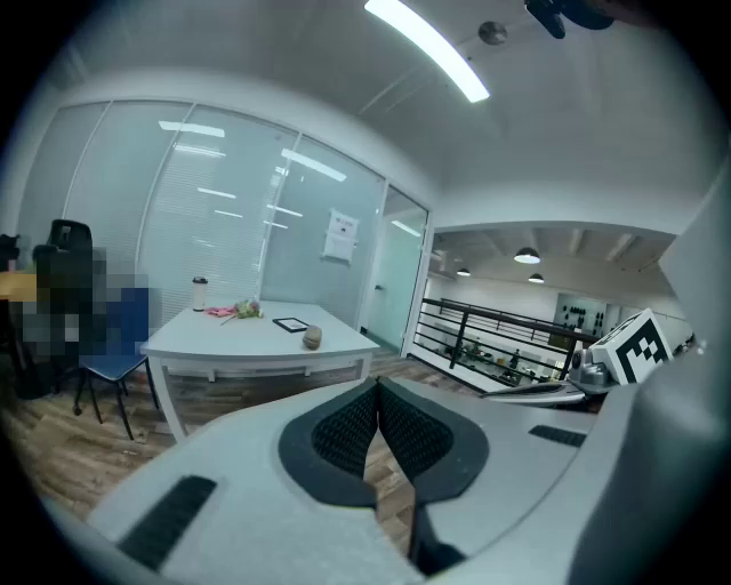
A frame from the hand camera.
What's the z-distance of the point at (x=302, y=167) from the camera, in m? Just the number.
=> 1.34
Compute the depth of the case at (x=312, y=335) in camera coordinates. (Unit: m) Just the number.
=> 0.69
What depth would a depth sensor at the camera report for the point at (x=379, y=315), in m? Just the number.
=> 3.02
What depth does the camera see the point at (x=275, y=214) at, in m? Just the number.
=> 1.31
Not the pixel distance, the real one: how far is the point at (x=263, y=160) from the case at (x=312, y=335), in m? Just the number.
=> 1.56
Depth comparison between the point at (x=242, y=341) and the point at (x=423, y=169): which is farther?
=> point at (x=423, y=169)
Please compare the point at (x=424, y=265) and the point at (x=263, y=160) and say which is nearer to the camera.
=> point at (x=263, y=160)
